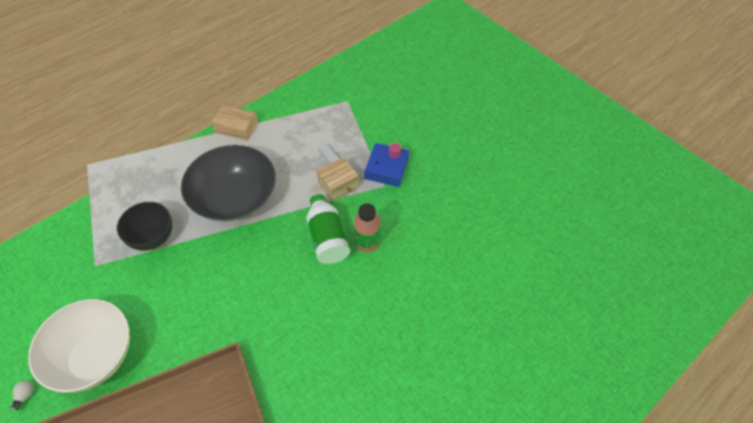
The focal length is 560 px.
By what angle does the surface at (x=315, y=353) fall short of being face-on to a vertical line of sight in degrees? 0
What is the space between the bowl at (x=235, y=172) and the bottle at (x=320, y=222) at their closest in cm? 6.9
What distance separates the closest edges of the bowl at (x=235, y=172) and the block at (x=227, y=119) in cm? 5.6
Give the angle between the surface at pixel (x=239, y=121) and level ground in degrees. 1
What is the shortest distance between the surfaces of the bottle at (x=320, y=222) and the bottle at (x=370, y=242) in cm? 1.7
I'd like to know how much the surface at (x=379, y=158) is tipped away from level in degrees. 1
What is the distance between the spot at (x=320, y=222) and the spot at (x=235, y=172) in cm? 23.8
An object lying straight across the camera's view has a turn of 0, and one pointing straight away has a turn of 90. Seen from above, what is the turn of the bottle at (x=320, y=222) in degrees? 73
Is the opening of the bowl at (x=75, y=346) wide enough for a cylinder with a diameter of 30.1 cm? nope
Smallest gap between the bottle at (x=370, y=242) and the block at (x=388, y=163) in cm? 11.3
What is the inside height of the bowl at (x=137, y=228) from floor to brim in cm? 4.6
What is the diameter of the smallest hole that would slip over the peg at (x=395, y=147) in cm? 2.4
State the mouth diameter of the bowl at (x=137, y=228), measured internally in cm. 8.8
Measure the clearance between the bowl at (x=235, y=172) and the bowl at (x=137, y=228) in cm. 3.2
